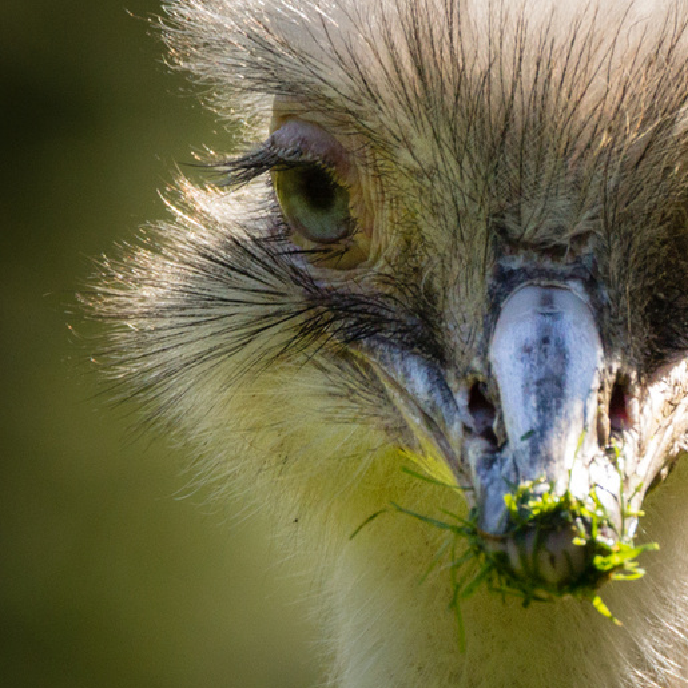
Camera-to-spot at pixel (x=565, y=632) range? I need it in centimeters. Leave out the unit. 50.6
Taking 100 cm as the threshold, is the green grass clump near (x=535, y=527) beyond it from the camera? No.
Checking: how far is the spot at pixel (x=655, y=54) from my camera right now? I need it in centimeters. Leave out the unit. 50.2
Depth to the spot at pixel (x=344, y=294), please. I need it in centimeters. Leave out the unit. 51.1
